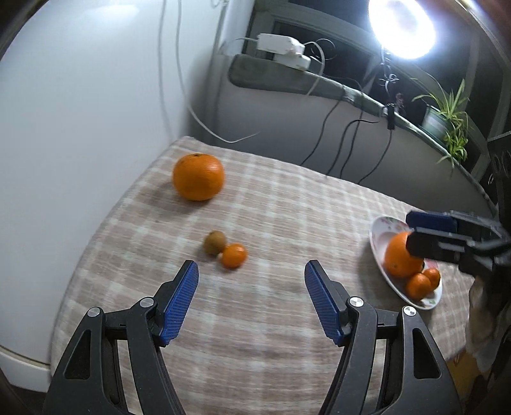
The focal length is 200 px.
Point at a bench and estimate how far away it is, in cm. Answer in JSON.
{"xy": [287, 319], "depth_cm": 17.1}
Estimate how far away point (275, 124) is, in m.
0.478
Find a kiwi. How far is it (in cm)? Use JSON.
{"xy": [214, 242], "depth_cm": 20.0}
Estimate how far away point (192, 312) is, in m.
0.158
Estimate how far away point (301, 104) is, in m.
0.430
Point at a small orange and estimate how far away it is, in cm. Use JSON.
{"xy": [233, 255], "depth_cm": 19.6}
